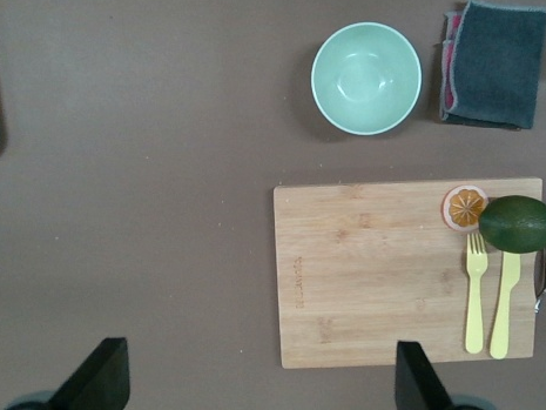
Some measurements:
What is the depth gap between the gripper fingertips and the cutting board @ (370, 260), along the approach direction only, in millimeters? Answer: The cutting board @ (370, 260) is 396 mm ahead.
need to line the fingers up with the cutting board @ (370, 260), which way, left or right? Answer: right
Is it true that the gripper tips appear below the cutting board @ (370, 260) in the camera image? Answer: Yes.
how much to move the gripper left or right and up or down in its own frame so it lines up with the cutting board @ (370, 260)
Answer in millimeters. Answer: You'd move 107 mm to the right and 79 mm down.
